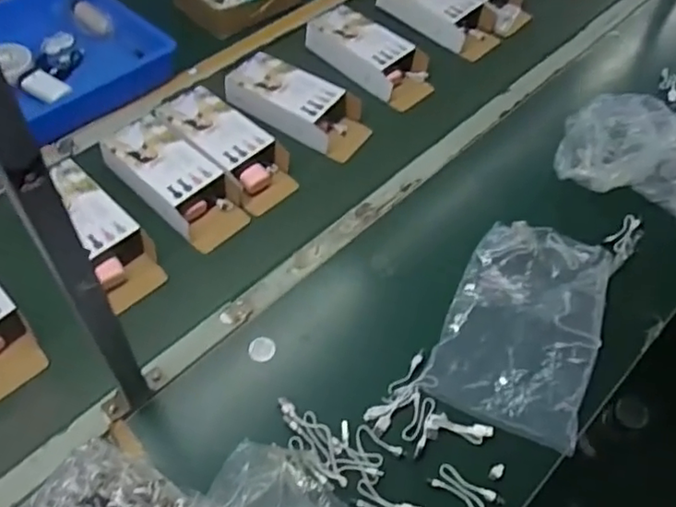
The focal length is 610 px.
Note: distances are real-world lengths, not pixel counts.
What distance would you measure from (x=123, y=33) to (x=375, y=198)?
57.7cm

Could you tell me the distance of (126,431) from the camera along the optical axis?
0.711 metres

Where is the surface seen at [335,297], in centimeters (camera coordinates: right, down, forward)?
(-0.6, 9.0, 125.6)

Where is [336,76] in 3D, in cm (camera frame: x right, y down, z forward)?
(-0.3, -30.6, 105.1)

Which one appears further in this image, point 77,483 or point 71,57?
point 71,57

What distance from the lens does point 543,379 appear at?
0.761 metres

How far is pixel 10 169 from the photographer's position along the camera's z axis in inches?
16.12

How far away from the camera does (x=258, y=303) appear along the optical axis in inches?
32.58

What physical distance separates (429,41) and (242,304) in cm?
62.4

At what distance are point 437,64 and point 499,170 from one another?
407 millimetres

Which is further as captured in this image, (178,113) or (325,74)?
(325,74)

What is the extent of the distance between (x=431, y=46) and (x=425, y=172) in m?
0.295

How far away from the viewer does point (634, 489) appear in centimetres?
130.4

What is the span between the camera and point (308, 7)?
46.68 inches

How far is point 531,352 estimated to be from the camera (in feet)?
2.581

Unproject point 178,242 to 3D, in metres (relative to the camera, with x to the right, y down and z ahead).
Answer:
(-0.227, -0.015, 0.858)

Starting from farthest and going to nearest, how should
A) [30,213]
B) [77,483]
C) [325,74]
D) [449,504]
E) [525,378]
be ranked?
[325,74] → [525,378] → [449,504] → [77,483] → [30,213]

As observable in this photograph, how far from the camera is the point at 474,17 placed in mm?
1157

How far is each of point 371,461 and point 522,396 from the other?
203mm

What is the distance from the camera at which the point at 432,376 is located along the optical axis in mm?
760

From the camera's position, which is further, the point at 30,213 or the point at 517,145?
the point at 517,145

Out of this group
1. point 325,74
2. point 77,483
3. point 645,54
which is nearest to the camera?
point 77,483

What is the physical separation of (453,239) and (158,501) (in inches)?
38.84
